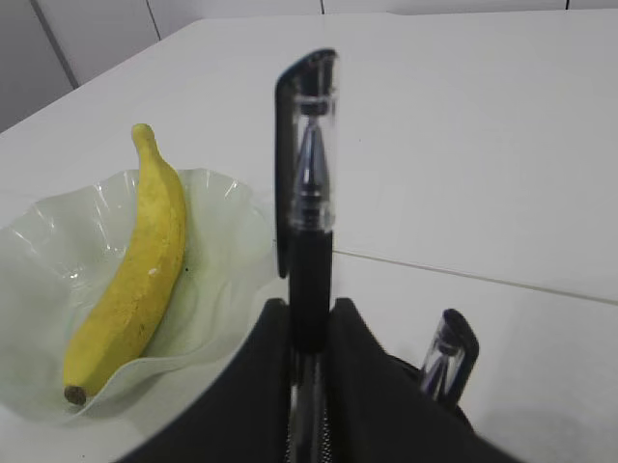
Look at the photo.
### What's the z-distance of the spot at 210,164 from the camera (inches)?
Roughly 19.9 in from the viewpoint.

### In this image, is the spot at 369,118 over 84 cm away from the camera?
no

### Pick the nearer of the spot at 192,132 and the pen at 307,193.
The pen at 307,193, by the look of it.

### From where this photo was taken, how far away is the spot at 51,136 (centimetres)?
63.6 cm or so.

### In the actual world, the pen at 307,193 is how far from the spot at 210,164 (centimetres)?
Estimated: 42.3 cm.

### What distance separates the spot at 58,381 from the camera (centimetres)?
About 29.7 cm.

